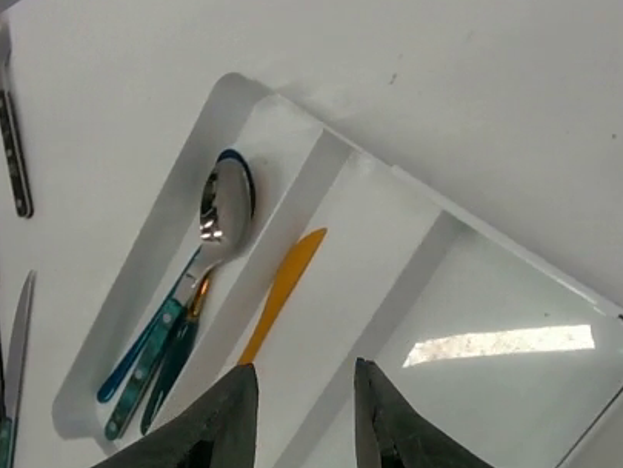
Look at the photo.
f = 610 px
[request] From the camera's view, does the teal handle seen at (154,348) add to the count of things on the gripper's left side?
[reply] yes
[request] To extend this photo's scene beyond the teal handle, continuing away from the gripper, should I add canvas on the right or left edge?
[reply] left
